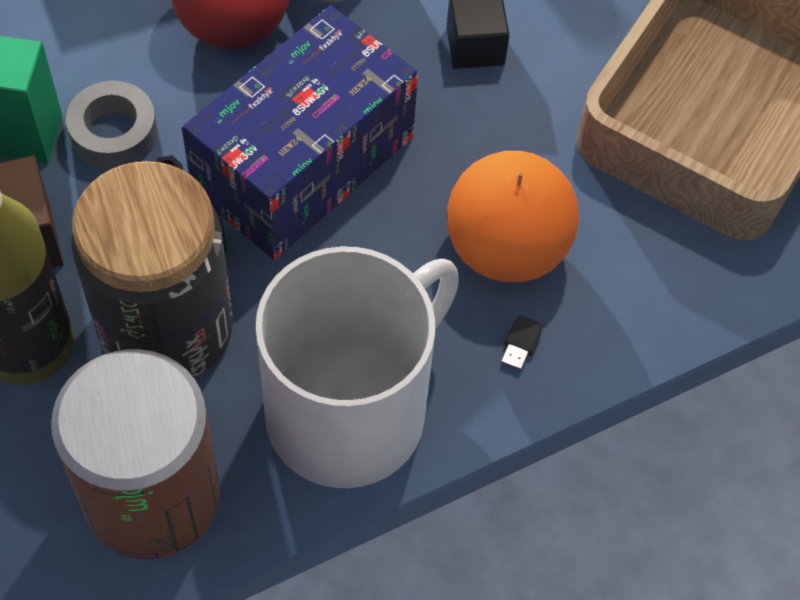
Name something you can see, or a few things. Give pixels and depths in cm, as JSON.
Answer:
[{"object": "plug", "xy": [521, 342], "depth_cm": 87.7}]

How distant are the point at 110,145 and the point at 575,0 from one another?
1.048 ft

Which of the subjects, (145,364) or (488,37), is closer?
(145,364)

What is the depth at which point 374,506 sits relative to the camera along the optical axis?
0.834 m

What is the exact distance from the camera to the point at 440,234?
91.7cm

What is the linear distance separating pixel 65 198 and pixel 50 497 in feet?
0.627

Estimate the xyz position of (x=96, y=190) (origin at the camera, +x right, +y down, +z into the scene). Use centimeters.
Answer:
(-15.5, -5.6, 78.1)

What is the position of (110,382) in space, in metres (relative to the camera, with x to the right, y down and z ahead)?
(-0.141, 0.040, 0.743)

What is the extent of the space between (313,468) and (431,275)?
0.124 metres

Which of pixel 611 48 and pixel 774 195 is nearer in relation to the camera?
pixel 774 195

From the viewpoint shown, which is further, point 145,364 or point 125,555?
point 125,555

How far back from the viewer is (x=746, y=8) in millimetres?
988

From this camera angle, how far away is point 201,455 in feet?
2.449

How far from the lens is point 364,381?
2.838ft

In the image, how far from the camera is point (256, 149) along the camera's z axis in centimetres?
85.9

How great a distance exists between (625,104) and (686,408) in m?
0.655

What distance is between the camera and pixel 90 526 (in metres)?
0.806

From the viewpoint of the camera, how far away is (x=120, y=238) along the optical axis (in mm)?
768
